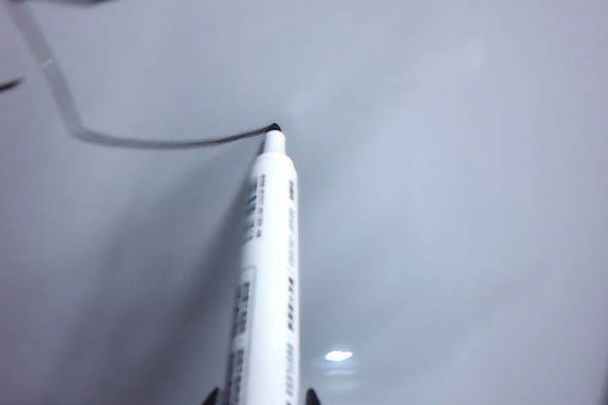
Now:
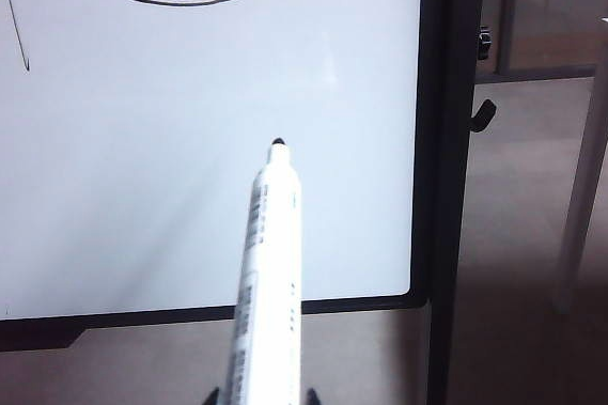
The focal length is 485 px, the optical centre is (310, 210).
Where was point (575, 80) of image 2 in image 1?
out of view
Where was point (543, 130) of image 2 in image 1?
out of view
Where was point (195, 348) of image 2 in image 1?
hidden
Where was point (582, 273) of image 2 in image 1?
out of view
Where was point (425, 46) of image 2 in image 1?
out of view
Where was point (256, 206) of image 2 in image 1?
moved
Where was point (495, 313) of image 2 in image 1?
out of view
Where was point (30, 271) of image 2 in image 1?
out of view
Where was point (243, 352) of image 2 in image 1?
on the gripper
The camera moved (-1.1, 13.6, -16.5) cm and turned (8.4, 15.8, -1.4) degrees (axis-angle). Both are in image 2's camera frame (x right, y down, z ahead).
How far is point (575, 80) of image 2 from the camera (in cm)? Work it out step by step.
Match in image 1: out of view, so can't triangulate
Depth ≈ 297.1 cm
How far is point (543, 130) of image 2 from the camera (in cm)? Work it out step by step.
Match in image 1: out of view, so can't triangulate
Depth ≈ 237.6 cm
